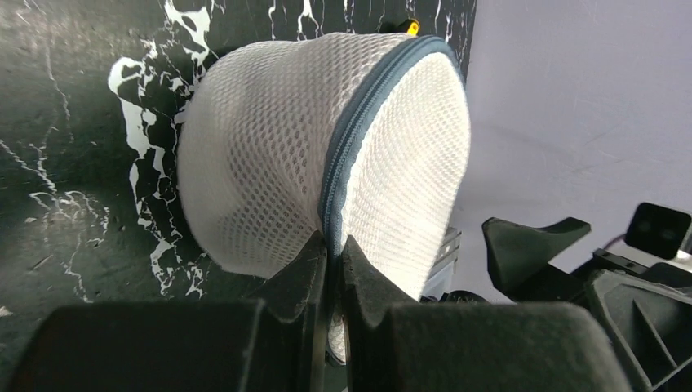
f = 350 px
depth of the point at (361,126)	11.2 centimeters
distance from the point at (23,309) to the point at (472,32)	62.4 centimeters
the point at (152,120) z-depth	19.4 centimeters
